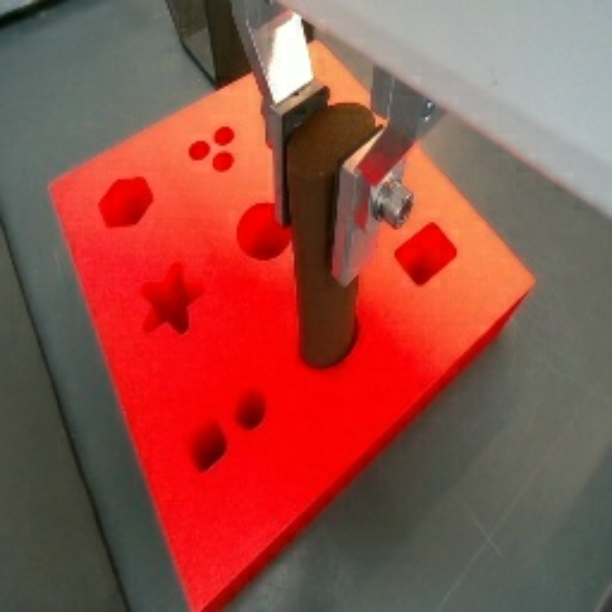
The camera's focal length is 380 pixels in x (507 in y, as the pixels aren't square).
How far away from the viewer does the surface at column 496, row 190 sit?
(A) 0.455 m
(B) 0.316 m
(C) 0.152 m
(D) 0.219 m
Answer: (B) 0.316 m
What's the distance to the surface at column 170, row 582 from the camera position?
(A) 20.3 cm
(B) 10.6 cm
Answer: (A) 20.3 cm
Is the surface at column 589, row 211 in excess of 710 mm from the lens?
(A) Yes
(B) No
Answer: (B) No
